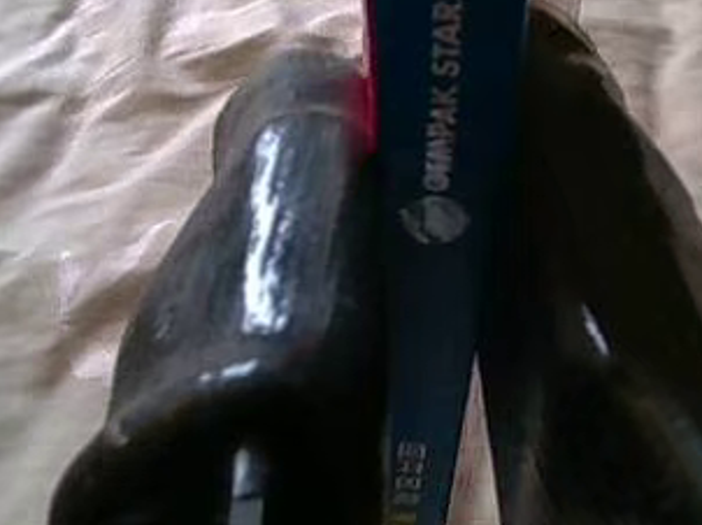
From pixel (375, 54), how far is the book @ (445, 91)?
0.6 centimeters.
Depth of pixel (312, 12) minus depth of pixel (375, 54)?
39.4 centimeters.
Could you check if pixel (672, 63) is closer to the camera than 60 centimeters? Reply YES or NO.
YES.
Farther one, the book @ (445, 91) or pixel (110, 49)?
Pixel (110, 49).
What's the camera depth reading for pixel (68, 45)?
47.8 centimeters.
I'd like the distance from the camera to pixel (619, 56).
40.7 centimeters.
